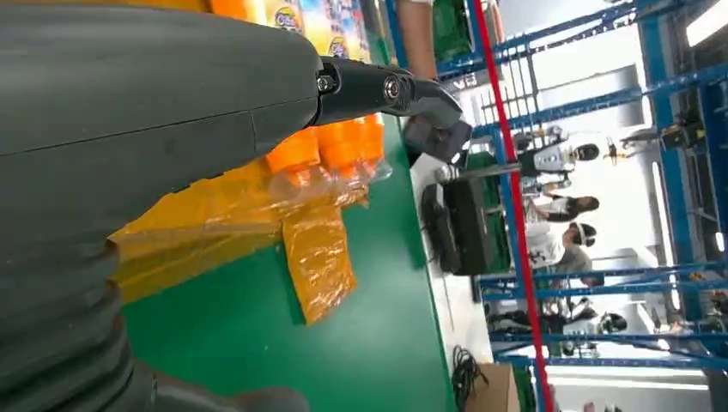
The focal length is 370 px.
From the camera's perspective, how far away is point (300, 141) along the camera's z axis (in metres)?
0.329

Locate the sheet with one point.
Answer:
(318, 258)
